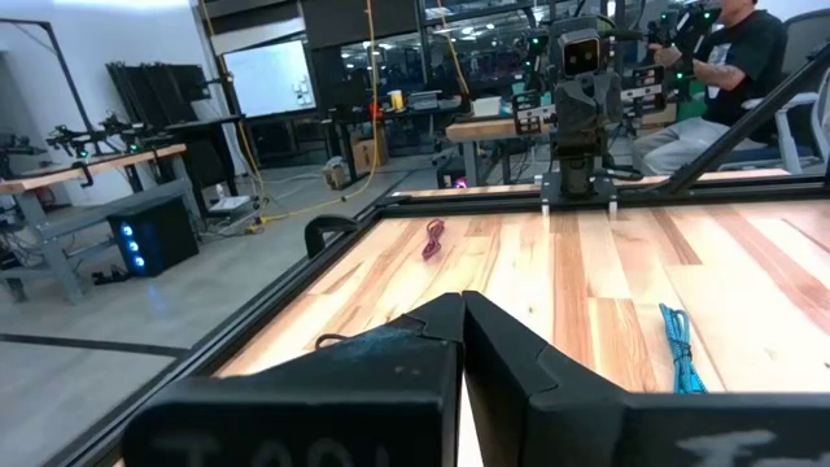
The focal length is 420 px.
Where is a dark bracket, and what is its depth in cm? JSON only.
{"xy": [330, 222], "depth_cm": 74.1}
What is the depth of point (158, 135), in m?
3.470
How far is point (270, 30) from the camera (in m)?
4.469
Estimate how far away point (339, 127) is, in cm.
481.1
